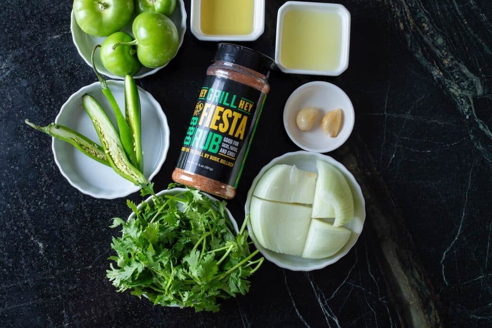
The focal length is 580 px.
1. Work out how long the spice bottle is. Answer in cm. A rough figure will do. Return JSON.
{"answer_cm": 15}
2. How long is the whole green chili pepper located at (x=118, y=115) physically? Answer in cm. A rough figure will do. Return JSON.
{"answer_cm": 14}
3. In this image, is the bowl of sliced onion located at (x=305, y=211) narrower than 7 centimeters? Return JSON.
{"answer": false}
4. Determine whether the white scalloped bowl located at (x=352, y=225) is narrower than 30 centimeters. Return JSON.
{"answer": true}
